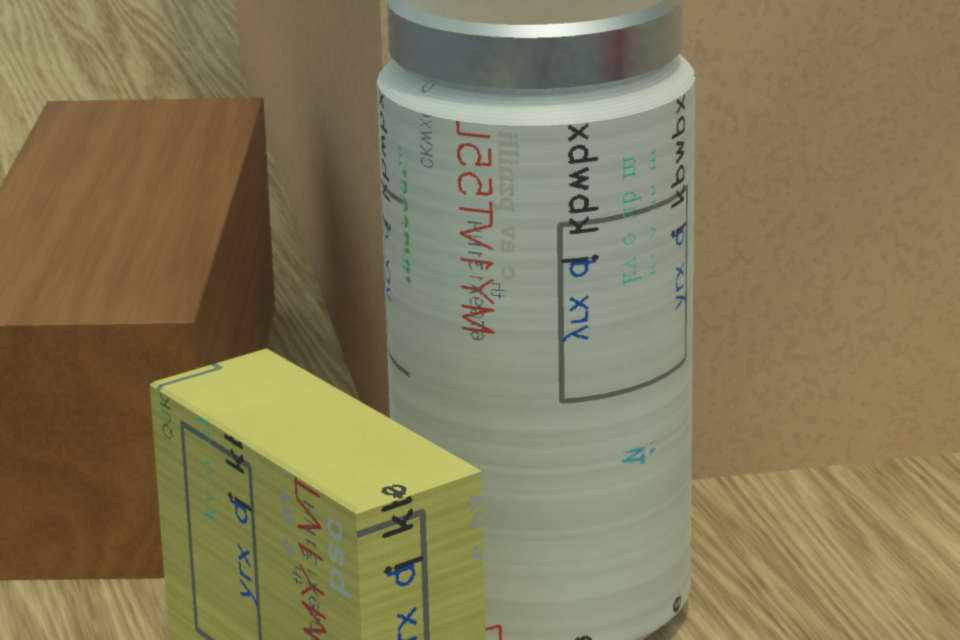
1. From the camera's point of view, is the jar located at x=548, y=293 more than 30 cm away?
yes
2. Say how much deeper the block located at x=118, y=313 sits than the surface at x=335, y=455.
11.8 cm
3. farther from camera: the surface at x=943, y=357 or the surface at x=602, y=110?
the surface at x=943, y=357
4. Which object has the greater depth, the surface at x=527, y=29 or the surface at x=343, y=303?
the surface at x=343, y=303
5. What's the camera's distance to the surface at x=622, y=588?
58.9 cm
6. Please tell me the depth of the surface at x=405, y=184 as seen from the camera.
56.3 cm
